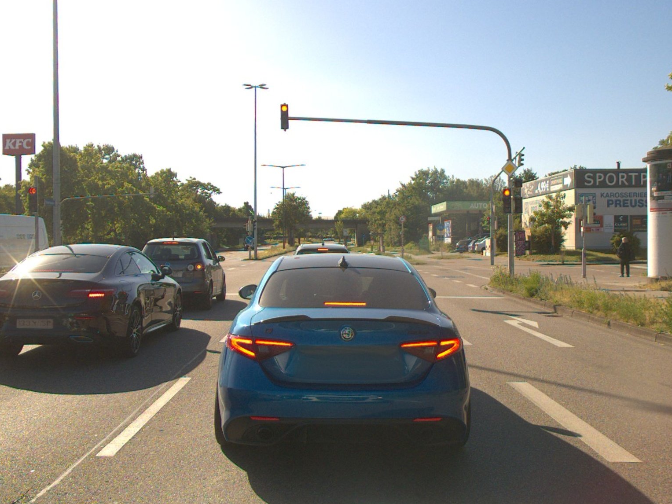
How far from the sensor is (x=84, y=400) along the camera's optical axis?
22.6 feet

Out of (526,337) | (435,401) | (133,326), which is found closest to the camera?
(435,401)

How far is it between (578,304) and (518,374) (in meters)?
8.35

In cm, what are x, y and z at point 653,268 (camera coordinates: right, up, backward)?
(1024, -51, -2281)

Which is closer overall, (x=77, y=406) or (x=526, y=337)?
(x=77, y=406)

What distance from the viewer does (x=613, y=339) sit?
39.1 ft

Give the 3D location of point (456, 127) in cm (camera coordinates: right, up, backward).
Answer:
(418, 411, -2458)

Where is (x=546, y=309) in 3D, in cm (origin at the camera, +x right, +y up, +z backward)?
(515, -135, -1735)

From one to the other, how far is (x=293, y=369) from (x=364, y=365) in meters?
0.46

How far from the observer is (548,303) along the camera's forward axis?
58.4 ft

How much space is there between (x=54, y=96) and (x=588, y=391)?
23027 mm

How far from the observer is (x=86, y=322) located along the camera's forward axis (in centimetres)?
853

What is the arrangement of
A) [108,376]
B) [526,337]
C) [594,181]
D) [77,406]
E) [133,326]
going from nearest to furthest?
1. [77,406]
2. [108,376]
3. [133,326]
4. [526,337]
5. [594,181]

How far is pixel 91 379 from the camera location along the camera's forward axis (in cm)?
801

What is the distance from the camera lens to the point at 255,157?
61.3m

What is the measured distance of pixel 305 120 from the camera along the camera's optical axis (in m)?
24.7

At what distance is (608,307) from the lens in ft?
47.6

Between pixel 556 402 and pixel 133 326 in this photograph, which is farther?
pixel 133 326

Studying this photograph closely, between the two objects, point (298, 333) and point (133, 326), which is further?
point (133, 326)

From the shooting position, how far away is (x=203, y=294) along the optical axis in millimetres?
15889

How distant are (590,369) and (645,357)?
1628mm

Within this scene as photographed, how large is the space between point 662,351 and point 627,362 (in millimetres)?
1504

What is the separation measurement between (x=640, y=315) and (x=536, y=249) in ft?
142
